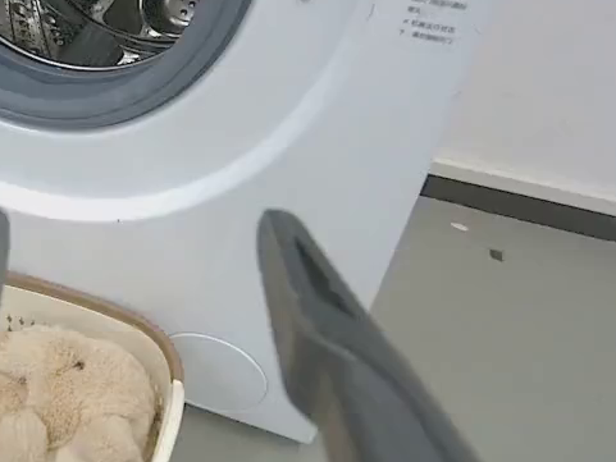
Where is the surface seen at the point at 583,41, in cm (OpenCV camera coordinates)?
(33.3, -23.8, 88.7)

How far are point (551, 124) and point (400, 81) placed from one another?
0.619 meters

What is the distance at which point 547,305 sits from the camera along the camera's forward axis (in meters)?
0.936

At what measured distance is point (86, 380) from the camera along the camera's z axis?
0.494 m

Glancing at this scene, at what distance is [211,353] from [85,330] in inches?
4.72

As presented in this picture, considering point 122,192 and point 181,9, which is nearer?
point 122,192

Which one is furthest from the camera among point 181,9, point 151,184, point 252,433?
point 181,9

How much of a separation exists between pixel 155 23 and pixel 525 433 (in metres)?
0.643

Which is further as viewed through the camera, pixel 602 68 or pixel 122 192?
pixel 602 68

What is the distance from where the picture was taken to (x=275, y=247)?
101 millimetres

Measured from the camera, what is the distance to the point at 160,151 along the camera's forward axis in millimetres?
476

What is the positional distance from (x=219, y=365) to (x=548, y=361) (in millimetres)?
444

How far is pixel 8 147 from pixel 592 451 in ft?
2.223

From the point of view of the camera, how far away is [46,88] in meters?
0.475

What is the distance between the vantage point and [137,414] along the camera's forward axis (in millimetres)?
497

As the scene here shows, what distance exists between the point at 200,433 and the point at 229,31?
424 mm

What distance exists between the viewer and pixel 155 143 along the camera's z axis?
0.473 metres

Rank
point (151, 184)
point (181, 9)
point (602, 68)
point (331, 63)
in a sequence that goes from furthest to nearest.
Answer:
point (602, 68), point (181, 9), point (151, 184), point (331, 63)

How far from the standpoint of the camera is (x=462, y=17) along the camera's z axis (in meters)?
0.376

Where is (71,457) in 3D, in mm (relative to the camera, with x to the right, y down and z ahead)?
(-179, 178, 466)

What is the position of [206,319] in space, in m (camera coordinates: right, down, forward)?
(-0.088, 0.079, 0.561)

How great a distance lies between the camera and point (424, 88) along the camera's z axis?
404 mm

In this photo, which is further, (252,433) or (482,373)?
(482,373)
